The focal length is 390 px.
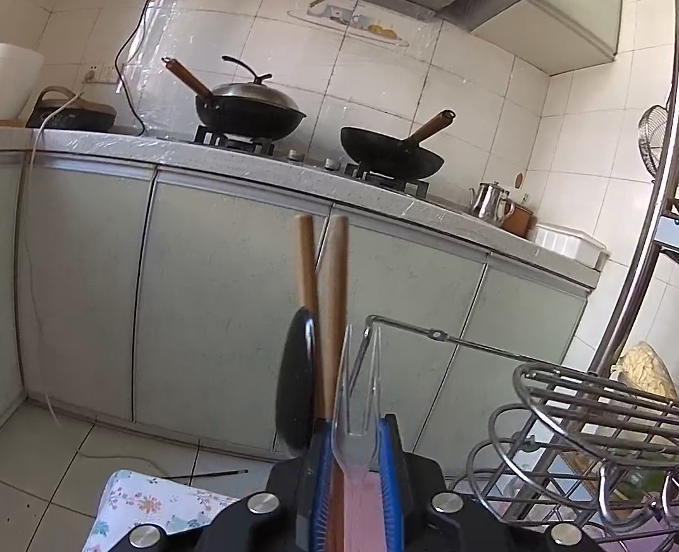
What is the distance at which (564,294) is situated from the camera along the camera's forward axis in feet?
3.10

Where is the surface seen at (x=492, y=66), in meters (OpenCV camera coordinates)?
(0.582, -0.850, 1.304)

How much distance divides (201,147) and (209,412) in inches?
24.94

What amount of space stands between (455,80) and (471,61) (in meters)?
0.12

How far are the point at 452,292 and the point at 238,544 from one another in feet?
2.93

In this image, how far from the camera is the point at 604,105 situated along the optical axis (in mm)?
1006

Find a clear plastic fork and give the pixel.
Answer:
(354, 412)

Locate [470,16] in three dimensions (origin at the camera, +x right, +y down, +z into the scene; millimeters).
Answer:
(467, -994, 1170)

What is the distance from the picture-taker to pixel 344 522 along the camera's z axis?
4.61 inches

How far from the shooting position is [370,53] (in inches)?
49.25

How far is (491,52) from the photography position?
4.220ft

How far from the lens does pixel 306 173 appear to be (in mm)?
787

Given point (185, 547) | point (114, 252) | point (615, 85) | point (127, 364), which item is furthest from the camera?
point (615, 85)

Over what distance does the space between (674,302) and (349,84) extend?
3.952 feet

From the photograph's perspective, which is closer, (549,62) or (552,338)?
(552,338)

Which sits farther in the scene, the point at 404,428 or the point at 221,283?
the point at 404,428

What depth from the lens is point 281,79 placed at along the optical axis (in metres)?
1.24

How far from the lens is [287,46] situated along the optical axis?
1.21 metres
